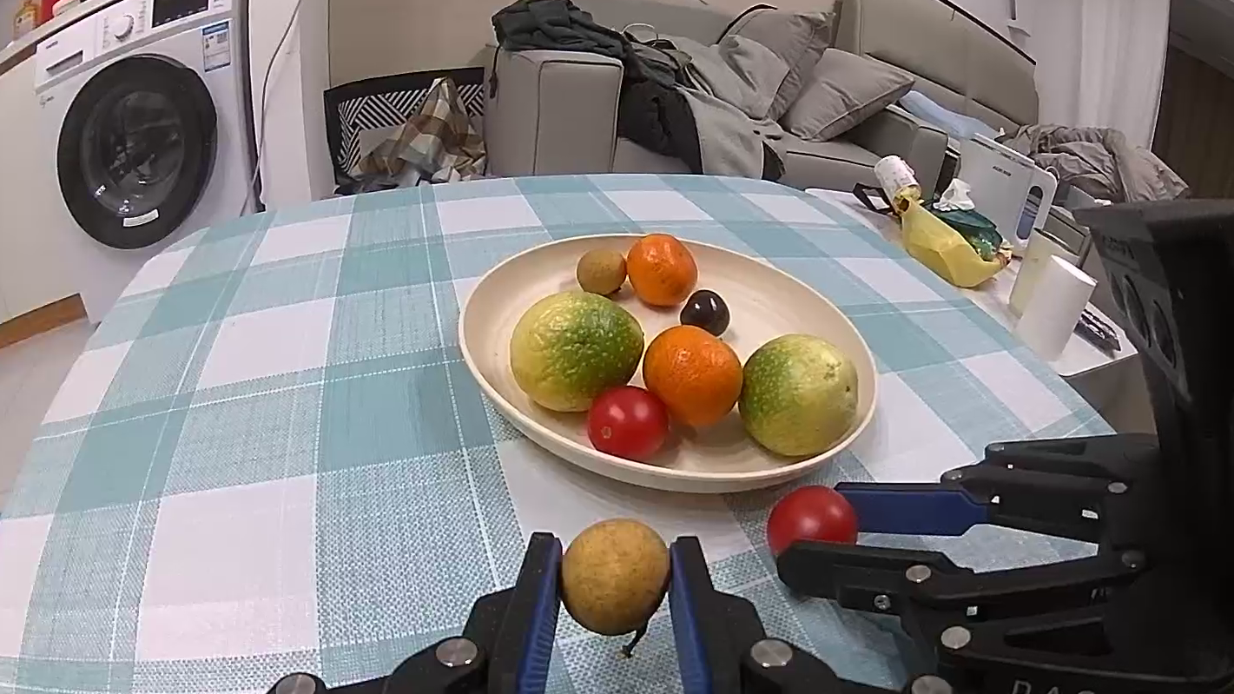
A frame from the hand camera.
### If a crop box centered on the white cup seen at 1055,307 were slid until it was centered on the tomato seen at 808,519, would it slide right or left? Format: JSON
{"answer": "left"}

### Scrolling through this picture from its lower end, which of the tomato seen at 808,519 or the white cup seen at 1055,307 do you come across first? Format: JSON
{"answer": "the tomato"}

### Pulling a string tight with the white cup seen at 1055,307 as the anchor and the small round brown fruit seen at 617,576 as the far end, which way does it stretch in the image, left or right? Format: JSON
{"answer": "left"}

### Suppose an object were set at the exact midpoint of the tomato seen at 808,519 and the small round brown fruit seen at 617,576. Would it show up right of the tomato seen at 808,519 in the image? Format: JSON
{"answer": "no"}

